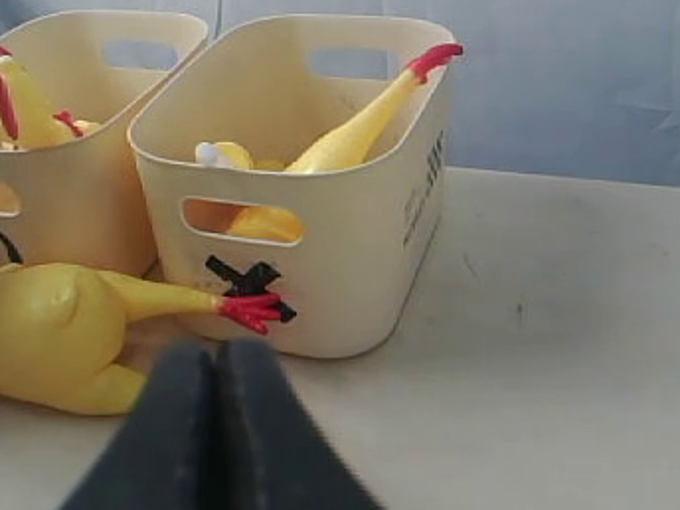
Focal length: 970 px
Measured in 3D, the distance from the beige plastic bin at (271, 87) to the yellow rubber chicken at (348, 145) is 16 cm.
